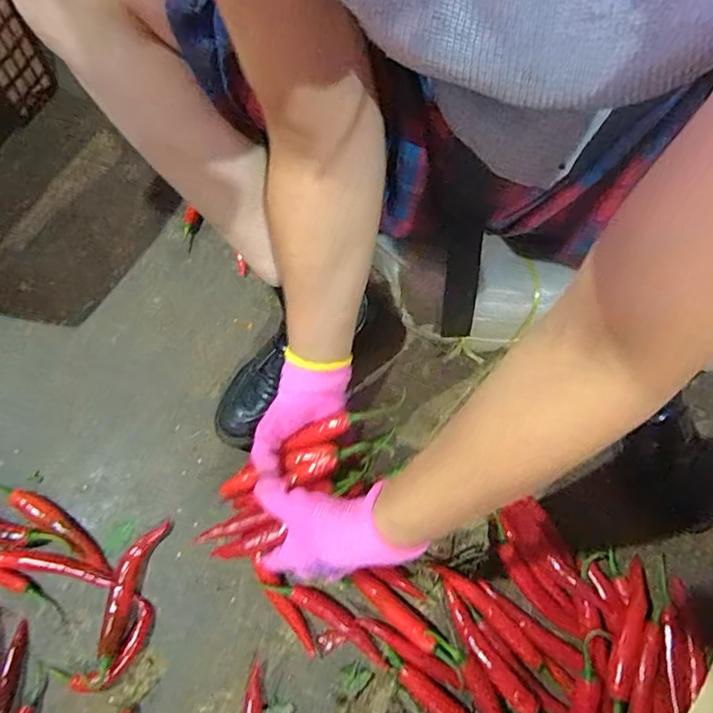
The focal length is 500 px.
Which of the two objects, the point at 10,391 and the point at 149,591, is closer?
the point at 149,591

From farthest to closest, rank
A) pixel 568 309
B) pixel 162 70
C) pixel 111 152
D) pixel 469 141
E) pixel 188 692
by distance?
pixel 111 152 → pixel 188 692 → pixel 469 141 → pixel 162 70 → pixel 568 309

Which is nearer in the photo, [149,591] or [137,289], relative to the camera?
[149,591]

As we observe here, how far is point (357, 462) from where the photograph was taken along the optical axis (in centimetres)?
47.9

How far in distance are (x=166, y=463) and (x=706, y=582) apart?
1.933 feet

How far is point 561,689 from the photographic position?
0.47m

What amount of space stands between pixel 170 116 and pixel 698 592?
652 millimetres

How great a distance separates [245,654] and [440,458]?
1.114 ft

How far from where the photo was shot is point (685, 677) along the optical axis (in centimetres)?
47.5

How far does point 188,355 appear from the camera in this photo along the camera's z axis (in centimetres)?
62.8

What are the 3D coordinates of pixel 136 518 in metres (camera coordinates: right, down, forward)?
(-0.248, 0.183, 0.544)

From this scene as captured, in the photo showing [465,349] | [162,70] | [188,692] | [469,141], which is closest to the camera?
[162,70]

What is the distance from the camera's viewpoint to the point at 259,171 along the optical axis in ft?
1.33

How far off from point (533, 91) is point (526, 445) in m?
0.18

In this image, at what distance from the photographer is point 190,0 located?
0.30 meters

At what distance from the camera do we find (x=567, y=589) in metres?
0.50

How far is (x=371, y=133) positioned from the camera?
0.35 metres

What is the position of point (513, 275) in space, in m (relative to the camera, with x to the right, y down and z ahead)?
(0.160, -0.083, 0.523)

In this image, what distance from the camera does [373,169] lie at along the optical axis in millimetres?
369

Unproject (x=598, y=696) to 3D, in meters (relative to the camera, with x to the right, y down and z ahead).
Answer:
(0.219, 0.310, 0.462)

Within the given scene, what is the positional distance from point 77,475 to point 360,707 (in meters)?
0.40

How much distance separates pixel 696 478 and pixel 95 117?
3.196 feet

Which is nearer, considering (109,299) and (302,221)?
(302,221)
